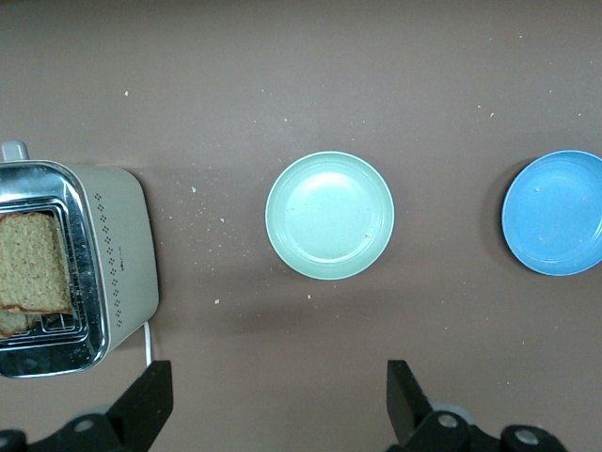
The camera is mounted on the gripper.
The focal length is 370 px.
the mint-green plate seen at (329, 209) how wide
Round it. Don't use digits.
Twenty centimetres
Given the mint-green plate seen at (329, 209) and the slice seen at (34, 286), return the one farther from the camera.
The mint-green plate
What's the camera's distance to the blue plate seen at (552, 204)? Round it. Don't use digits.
Fifty-eight centimetres
